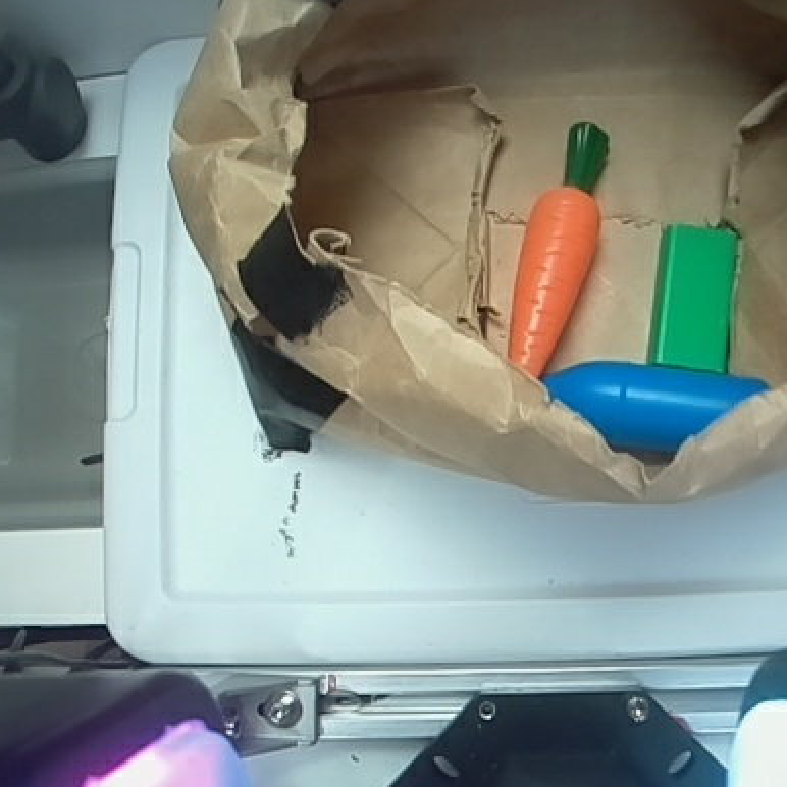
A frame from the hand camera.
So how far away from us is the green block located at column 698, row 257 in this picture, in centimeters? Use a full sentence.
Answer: The green block located at column 698, row 257 is at a depth of 27 cm.
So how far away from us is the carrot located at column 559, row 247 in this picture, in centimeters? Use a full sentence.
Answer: The carrot located at column 559, row 247 is at a depth of 27 cm.
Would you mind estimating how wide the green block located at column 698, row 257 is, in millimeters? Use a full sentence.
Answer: In reality, the green block located at column 698, row 257 is 31 mm wide.
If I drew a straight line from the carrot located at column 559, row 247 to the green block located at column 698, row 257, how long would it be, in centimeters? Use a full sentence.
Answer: Going straight from the carrot located at column 559, row 247 to the green block located at column 698, row 257 covers 6 cm.
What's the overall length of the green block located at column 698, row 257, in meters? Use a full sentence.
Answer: Measured end to end, the green block located at column 698, row 257 is approximately 0.06 m.
